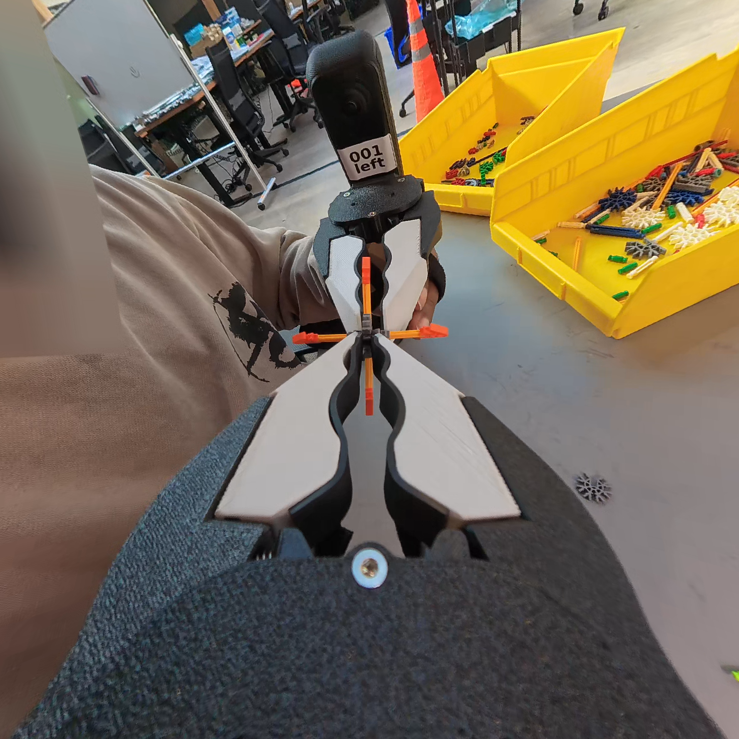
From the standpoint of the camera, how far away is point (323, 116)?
0.653 ft

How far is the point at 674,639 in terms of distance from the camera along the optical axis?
190mm

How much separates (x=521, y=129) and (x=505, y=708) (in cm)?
77.4

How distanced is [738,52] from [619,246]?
0.718 ft

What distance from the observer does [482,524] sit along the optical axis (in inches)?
2.48

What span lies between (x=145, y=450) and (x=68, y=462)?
0.042 m

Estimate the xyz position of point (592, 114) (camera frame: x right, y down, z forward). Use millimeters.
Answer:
(357, -407, 495)

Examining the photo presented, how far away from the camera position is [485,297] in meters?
0.396

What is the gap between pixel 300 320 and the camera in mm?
460

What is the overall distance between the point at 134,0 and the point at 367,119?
10.289 ft

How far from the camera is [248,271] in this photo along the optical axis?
0.417m

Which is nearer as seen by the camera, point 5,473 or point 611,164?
point 5,473

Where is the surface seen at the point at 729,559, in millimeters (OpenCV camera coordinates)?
(232, 122, 199)

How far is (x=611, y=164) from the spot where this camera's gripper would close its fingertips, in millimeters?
434

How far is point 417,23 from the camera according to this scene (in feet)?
6.281

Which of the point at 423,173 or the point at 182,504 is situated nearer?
the point at 182,504

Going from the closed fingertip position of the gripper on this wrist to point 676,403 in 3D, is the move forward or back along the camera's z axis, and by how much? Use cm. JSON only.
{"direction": "forward", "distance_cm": 10.3}

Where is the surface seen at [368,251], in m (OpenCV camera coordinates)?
(-0.001, -0.082, 0.216)

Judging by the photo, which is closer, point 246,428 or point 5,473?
point 246,428

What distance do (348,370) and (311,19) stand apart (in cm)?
504.9

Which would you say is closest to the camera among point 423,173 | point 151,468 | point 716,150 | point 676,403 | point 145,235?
point 151,468

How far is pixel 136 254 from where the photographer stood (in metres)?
0.276

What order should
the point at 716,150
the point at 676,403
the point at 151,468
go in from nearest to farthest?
the point at 151,468 → the point at 676,403 → the point at 716,150

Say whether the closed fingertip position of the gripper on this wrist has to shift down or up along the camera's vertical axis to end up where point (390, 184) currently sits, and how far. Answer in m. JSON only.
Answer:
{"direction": "up", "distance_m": 0.127}

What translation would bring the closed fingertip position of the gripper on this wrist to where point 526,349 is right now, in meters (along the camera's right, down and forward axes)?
(0.170, -0.007, 0.183)

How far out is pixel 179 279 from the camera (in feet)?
0.977

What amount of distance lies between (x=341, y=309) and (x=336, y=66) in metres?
0.134
